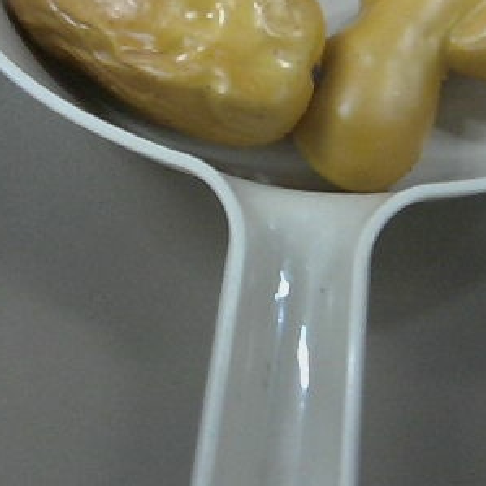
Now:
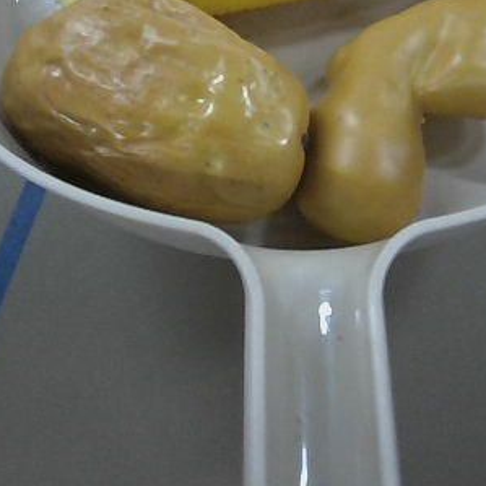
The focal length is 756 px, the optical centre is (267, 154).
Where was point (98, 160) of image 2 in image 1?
moved
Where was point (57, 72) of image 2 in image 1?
moved
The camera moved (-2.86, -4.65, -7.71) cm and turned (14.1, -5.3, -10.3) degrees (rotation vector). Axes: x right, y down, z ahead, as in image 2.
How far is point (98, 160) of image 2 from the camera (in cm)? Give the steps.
Match in image 1: it moved, so can't triangulate
Estimated depth: about 19.0 cm
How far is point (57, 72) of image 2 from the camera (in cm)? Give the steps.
Match in image 1: it moved, so can't triangulate
Estimated depth: about 19.4 cm
